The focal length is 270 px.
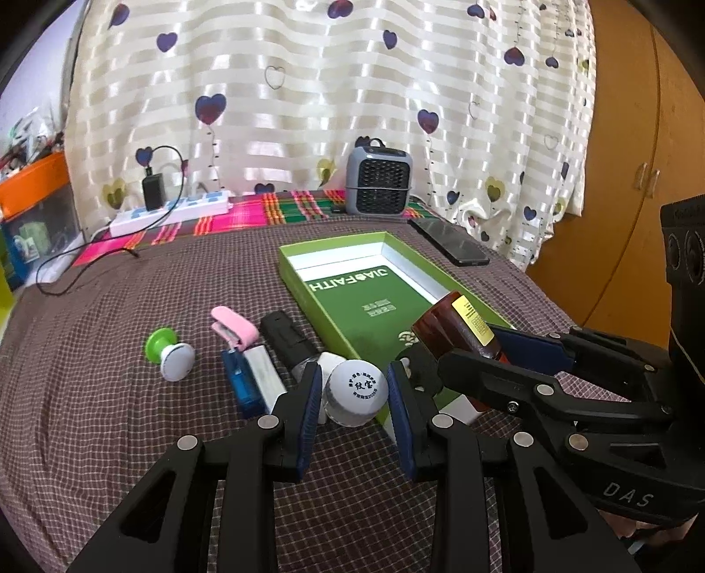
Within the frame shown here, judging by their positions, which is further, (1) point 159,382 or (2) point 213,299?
(2) point 213,299

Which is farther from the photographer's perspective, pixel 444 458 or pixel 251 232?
pixel 251 232

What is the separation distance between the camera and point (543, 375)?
0.268 feet

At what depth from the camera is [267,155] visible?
0.497 meters

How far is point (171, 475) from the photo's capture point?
0.050 m

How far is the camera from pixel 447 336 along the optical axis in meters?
0.114

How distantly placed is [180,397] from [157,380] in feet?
0.105

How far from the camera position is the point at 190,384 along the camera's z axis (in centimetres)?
18.3

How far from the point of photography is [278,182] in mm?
552

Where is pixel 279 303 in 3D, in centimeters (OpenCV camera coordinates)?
(-7.3, 0.5, 26.7)

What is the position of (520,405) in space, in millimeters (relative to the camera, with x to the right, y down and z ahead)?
(61, 38, 79)

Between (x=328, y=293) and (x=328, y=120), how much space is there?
16.65 inches

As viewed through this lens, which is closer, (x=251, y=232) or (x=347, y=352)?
(x=347, y=352)

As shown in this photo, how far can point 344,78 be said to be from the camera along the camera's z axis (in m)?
0.429

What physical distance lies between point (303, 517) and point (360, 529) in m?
0.034

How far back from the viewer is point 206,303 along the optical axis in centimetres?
25.5

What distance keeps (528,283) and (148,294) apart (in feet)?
1.728
